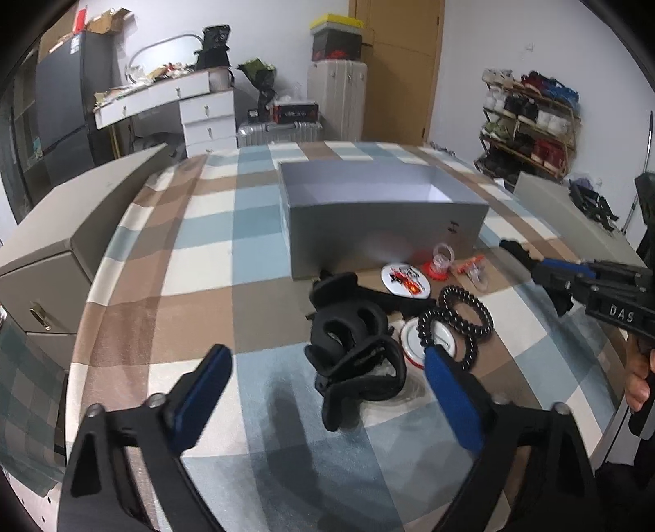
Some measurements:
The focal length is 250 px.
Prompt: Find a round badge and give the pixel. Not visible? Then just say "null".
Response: (405, 280)

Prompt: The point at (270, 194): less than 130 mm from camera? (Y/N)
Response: N

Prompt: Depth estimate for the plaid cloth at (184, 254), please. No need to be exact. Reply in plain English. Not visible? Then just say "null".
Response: Looks like 214 mm.

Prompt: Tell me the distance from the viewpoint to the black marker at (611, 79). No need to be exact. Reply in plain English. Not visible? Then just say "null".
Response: null

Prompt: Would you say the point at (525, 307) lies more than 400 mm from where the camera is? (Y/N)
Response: N

